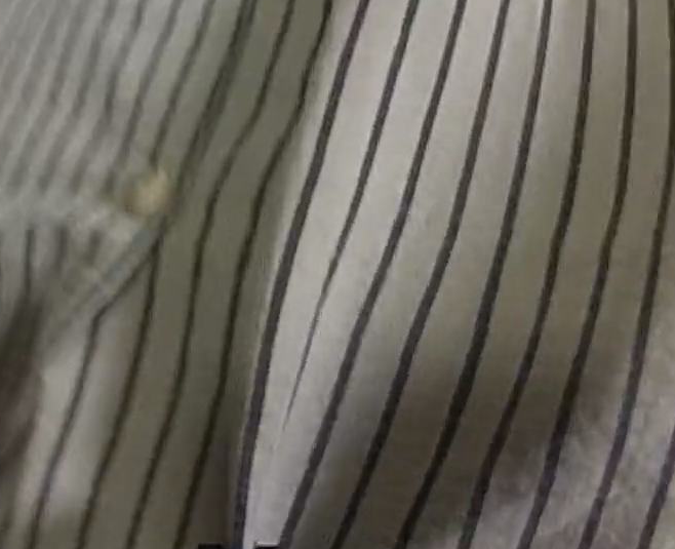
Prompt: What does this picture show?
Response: It shows a blurry close-up of pale cloth with dark stripes, folded and partly in shadow, with a small round button-like spot on the left.

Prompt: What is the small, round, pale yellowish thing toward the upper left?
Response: It looks like a button on the fabric.

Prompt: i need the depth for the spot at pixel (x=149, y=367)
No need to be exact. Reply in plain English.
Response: The estimated depth of the spot at pixel (x=149, y=367) from the camera is 146 millimetres.

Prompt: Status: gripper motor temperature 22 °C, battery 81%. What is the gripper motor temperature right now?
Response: The gripper motor temperature is 22 °C.

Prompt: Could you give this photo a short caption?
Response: Close-up of dark-striped pale fabric

